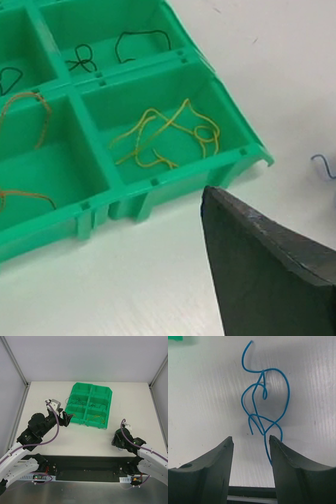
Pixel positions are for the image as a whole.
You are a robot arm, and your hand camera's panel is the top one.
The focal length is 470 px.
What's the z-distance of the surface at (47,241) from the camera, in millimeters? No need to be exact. 411
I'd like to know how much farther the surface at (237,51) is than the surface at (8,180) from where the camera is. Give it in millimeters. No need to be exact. 152
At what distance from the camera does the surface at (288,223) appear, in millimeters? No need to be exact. 496
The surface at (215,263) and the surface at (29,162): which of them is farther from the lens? surface at (29,162)
